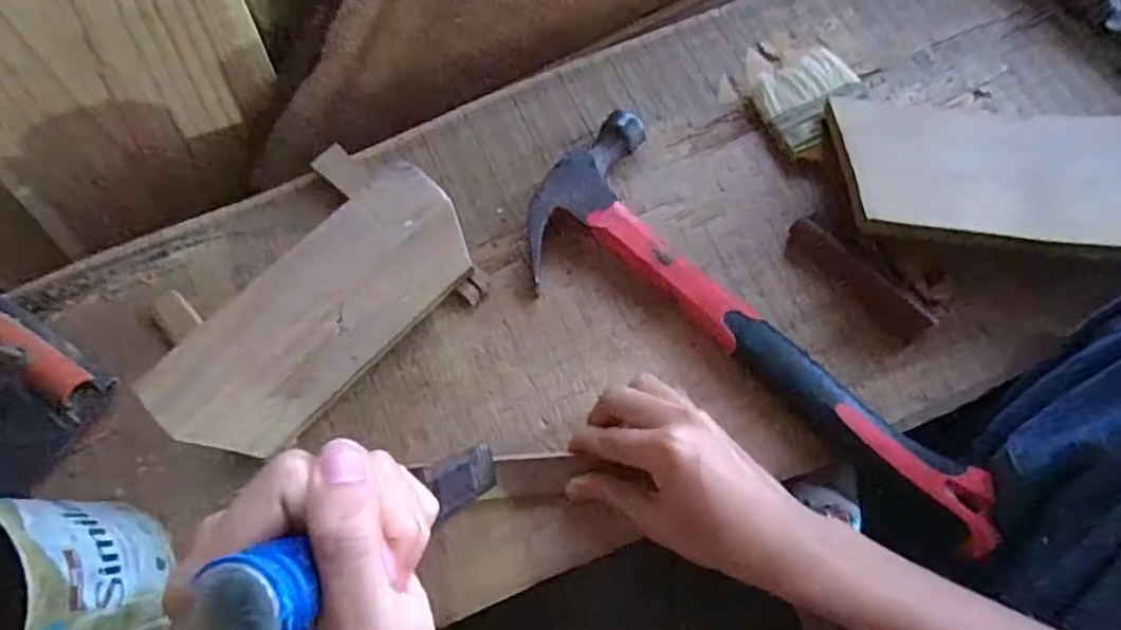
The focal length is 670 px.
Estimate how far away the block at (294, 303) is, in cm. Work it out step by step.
Edge pixels: (174, 440), (450, 199)
True size across the view ≈ 19.9 cm
Size in pixels = sqrt((450 - 174)^2 + (440 - 199)^2) = 366 px
Depth = focal length * true size / size in pixels = 670 * 19.9 / 366 = 36.4 cm
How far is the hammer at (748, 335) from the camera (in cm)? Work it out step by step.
Edge pixels: (566, 153), (966, 559)
True size across the view ≈ 34.4 cm
Size in pixels = sqrt((966 - 566)^2 + (559 - 153)^2) = 570 px
Depth = focal length * true size / size in pixels = 670 * 34.4 / 570 = 40.4 cm
